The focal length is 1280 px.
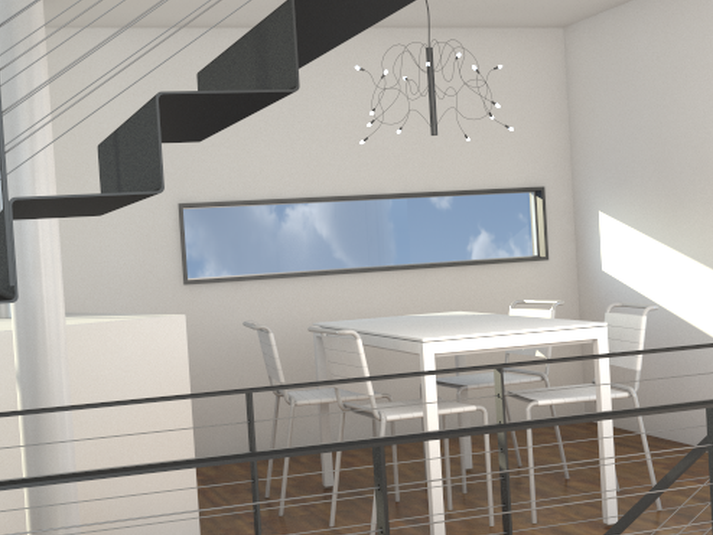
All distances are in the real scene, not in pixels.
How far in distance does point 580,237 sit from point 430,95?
87.4 inches

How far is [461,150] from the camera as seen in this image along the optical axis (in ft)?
22.7

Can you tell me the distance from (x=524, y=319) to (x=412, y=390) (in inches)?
76.5

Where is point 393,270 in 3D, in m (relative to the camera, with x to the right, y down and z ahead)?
(0.20, 0.02, 6.79)

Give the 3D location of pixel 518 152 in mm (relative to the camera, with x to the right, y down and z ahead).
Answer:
(894, -635, 7017)

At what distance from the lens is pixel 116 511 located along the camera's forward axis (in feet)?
14.8

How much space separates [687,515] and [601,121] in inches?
108

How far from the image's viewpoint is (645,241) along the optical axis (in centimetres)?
638

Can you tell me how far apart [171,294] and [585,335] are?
2627mm

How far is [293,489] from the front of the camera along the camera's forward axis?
5643mm

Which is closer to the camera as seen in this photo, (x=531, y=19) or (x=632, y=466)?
(x=632, y=466)

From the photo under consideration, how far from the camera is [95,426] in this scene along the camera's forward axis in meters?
4.49

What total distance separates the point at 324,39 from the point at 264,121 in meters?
3.90

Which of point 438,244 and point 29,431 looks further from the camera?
point 438,244

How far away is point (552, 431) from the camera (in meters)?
6.79

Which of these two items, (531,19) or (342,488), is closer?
(342,488)

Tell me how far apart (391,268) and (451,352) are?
8.00 feet

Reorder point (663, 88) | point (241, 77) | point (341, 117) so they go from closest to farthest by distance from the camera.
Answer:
1. point (241, 77)
2. point (663, 88)
3. point (341, 117)

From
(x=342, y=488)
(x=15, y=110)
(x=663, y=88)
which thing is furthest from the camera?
(x=663, y=88)

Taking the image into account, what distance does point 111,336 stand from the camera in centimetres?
453

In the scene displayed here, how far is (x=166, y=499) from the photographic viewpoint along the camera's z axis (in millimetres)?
4626

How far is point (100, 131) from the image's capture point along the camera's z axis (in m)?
6.35

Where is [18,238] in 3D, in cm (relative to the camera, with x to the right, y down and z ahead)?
(-95, -8, 365)
